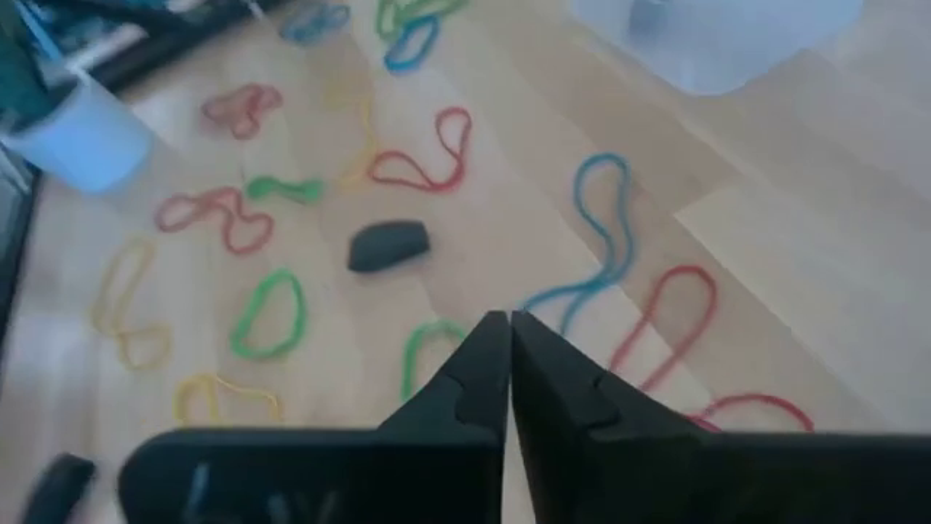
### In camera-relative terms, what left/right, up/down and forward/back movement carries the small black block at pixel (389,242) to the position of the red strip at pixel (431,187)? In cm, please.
right by 2.3, then up by 4.0, then forward by 3.7

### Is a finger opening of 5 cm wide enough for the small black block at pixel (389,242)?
yep

